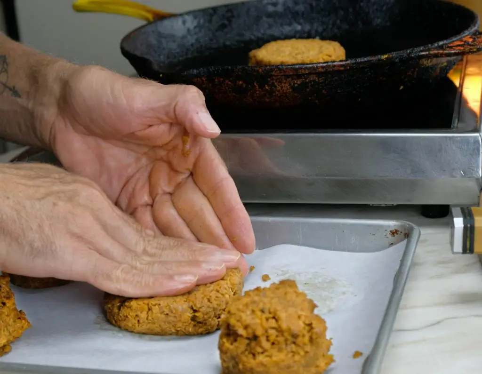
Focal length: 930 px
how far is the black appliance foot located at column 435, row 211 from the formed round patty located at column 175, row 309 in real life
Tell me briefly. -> roughly 247 millimeters
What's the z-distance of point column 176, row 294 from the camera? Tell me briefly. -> Looks like 617 millimeters.
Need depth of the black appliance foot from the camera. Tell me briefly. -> Maybe 740 millimeters.
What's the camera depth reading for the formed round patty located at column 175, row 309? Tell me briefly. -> About 607 millimeters from the camera.
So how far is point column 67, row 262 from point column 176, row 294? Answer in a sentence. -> I get 75 millimeters.
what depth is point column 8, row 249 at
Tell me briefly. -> Estimated at 602 millimeters.
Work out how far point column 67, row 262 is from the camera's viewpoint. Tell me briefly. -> 606 millimeters or so.
